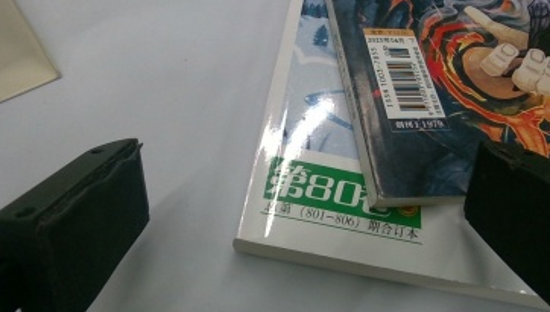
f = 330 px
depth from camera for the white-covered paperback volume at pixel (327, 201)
0.10 m

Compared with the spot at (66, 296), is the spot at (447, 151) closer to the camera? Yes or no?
no

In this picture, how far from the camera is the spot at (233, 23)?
0.15 m

